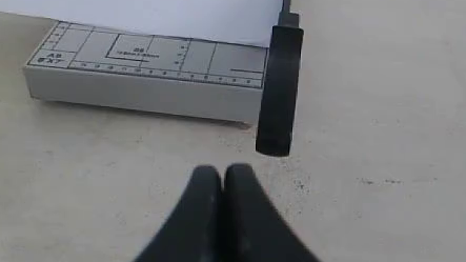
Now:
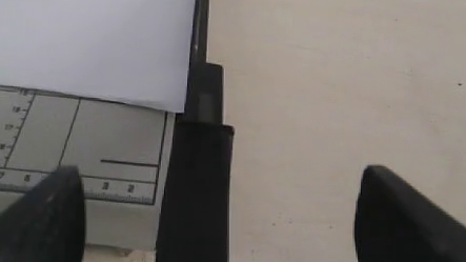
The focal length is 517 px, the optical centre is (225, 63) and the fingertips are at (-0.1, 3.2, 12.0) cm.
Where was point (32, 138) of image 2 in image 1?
[192, 59]
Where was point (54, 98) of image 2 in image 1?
[201, 42]
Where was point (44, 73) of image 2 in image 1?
[194, 28]
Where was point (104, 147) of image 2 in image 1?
[232, 64]
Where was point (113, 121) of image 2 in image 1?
[236, 53]
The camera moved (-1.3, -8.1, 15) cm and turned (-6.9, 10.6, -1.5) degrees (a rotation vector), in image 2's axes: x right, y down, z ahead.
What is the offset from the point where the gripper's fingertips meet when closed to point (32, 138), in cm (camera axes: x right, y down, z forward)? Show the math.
In image 1: (192, 59)
Lens distortion: small
Without the rotation = (192, 59) rotated by (6.9, -10.6, 1.5) degrees = (94, -7)
Disparity in y = -7 − 138 = -145 px
Pixels from centre = -7 − 63 = -70 px
Depth = (focal length × move down − pixels from centre × move ahead) / disparity = (517 × (-8.1) − (-70) × 15) / (-145) = (-4187.7 − (-1050)) / (-145) = -3137.7 / (-145) = 21.6 cm
Right of the camera = (x − centre x) × depth / focal length = (32 − 225) × 21.6 / 517 = -8.1 cm
Down from the camera = (y − centre y) × depth / focal length = (138 − 63) × 21.6 / 517 = 3.1 cm
From the fingertips = (right, down, depth) − fingertips = (-8.1, 3.1, 21.6) − (-0.1, 3.2, 12.0) = (-8.0, -0.1, 9.6) cm
Between the fingers? no
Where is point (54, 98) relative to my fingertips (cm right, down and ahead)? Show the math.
In image 1: (201, 42)
Lens distortion: small
Without the rotation = (201, 42) rotated by (6.9, -10.6, 1.5) degrees = (104, -24)
Disparity in y = -24 − 98 = -122 px
Pixels from centre = -24 − 63 = -87 px
Depth = (focal length × move down − pixels from centre × move ahead) / disparity = (517 × (-8.1) − (-87) × 15) / (-122) = (-4187.7 − (-1305)) / (-122) = -2882.7 / (-122) = 23.6 cm
Right of the camera = (x − centre x) × depth / focal length = (54 − 225) × 23.6 / 517 = -7.8 cm
Down from the camera = (y − centre y) × depth / focal length = (98 − 63) × 23.6 / 517 = 1.6 cm
From the fingertips = (right, down, depth) − fingertips = (-7.8, 1.6, 23.6) − (-0.1, 3.2, 12.0) = (-7.7, -1.6, 11.6) cm
Between the fingers? no
